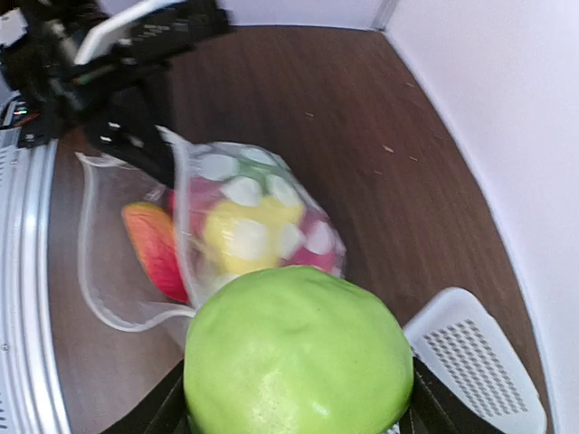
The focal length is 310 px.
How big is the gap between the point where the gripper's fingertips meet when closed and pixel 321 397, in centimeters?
3.1

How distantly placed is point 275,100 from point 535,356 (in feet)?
2.078

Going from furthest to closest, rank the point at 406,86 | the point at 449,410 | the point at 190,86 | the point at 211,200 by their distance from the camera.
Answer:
the point at 406,86 → the point at 190,86 → the point at 211,200 → the point at 449,410

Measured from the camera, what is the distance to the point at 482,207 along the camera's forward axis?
1.575 ft

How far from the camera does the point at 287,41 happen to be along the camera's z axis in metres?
0.556

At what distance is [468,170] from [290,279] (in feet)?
1.785

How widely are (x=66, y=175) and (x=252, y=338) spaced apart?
1.401ft

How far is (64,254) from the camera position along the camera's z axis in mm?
310

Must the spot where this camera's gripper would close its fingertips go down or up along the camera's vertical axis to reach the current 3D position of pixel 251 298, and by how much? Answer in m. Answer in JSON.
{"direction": "up", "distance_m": 0.031}

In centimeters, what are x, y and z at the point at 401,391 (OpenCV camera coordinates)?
(3.0, 5.0, 7.3)

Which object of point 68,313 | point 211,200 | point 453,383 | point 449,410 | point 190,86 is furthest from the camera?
point 190,86

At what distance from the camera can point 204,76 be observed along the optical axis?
0.471m

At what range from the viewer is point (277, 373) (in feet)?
0.216

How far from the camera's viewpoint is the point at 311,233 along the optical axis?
0.259 metres

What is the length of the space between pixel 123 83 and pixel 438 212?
0.451 metres

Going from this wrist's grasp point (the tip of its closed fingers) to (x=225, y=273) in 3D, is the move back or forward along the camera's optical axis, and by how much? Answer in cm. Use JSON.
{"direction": "forward", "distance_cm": 11.7}

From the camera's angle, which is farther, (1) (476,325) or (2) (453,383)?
(2) (453,383)

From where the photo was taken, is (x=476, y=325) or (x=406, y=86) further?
(x=406, y=86)

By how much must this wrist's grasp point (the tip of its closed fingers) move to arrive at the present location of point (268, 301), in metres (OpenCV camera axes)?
(-0.009, -0.031, -0.012)

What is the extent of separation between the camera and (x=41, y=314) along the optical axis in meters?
0.272

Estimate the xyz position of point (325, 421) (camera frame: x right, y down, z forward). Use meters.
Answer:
(0.007, 0.049, 0.061)

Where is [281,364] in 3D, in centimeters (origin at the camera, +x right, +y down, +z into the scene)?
(-0.3, 3.6, 6.7)

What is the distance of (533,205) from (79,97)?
606mm

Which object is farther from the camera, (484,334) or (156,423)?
(484,334)

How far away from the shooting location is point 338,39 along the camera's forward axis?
596 mm

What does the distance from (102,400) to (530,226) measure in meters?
0.679

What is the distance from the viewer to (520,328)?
1.304 ft
